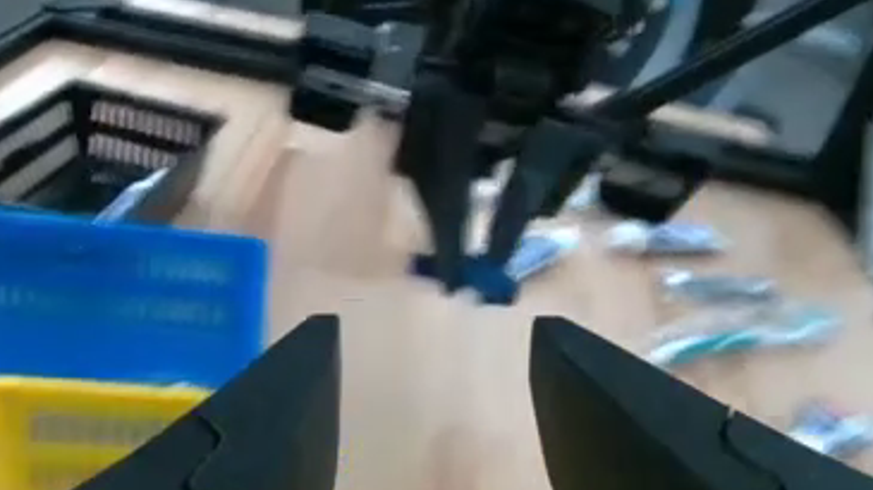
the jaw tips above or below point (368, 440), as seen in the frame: above
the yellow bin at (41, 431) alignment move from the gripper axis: left 134 mm, then down 117 mm
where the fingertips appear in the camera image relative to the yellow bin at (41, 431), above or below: above
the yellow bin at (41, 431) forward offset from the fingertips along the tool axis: 148 mm
